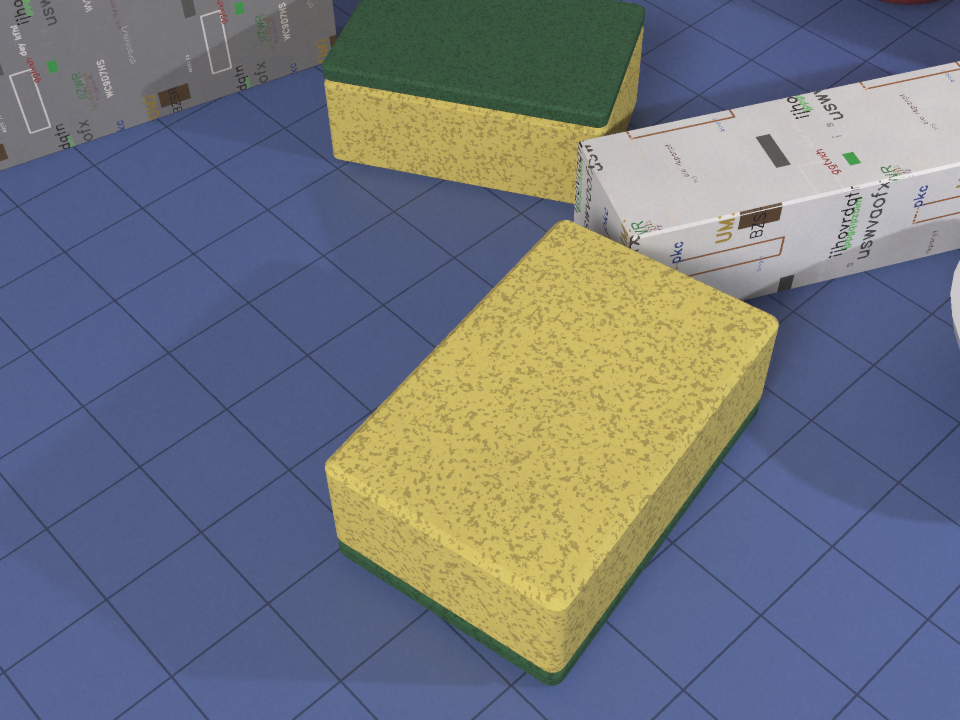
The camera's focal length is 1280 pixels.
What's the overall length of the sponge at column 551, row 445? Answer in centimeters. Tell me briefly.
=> Roughly 11.1 centimetres.
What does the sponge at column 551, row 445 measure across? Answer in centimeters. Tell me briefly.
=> The sponge at column 551, row 445: about 7.8 centimetres.
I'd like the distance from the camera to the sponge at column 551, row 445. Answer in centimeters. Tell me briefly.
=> Somewhere near 31.0 centimetres.
